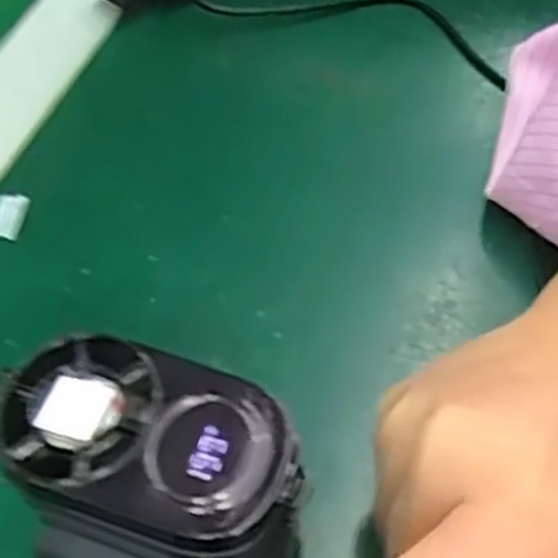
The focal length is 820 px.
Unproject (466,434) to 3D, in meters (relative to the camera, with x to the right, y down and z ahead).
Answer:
(0.039, 0.032, 0.174)

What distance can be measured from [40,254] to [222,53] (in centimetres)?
12.2

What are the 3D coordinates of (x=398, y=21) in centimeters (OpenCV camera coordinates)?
(5.8, -12.5, 38.4)

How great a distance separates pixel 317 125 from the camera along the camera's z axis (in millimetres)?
346

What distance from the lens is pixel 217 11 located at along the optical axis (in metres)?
0.38

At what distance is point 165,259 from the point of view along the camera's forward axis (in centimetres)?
31.5

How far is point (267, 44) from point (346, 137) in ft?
0.21

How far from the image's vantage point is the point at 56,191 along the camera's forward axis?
1.098 feet

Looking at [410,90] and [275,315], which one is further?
[410,90]

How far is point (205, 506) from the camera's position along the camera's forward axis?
7.07 inches

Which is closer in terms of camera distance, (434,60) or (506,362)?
(506,362)

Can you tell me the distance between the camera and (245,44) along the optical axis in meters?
0.37

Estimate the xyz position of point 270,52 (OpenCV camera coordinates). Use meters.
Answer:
(-0.004, -0.104, 0.370)

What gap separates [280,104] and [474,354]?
180 mm

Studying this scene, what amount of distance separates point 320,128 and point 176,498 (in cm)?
20.0

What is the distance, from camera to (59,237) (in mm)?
323

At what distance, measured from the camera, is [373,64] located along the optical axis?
0.36m

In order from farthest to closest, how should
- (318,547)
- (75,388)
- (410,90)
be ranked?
(410,90) → (318,547) → (75,388)

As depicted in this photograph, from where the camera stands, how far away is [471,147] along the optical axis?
0.34 m

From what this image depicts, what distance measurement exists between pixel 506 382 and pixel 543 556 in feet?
0.13

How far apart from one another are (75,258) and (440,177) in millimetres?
145

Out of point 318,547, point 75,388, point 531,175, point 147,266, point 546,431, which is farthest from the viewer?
point 147,266

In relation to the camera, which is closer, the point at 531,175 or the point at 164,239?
the point at 531,175
